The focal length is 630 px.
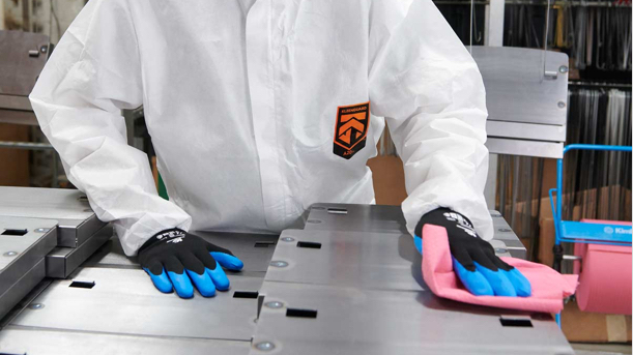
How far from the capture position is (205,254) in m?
1.02

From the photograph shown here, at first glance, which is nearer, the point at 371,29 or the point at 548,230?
the point at 371,29

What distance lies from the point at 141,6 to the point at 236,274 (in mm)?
534

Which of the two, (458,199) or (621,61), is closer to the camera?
(458,199)

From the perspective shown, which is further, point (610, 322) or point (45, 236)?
point (610, 322)

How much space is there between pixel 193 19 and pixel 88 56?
0.20 m

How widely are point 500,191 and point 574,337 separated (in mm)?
762

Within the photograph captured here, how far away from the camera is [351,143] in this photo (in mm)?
1293

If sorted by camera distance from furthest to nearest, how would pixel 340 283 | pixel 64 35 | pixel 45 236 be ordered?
1. pixel 64 35
2. pixel 45 236
3. pixel 340 283

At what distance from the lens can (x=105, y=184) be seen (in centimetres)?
112

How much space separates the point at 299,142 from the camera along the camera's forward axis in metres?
1.22

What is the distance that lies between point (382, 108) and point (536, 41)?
2139mm

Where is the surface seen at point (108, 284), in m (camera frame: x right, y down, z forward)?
(-0.32, 0.16, 0.97)

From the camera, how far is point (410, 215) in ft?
3.23

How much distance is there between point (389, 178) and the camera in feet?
10.00

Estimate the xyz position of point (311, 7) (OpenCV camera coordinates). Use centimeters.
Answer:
(-1, -32, 120)

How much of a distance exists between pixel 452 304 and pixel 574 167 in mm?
2693

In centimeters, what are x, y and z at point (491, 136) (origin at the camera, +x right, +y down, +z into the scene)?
(62, -15, 226)

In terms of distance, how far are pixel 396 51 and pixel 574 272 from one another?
1.92 metres

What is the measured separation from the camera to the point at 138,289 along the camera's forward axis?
954mm

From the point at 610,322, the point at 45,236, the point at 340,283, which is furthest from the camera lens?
the point at 610,322

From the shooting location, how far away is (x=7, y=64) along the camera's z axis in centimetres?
240

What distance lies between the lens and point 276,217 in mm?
1254
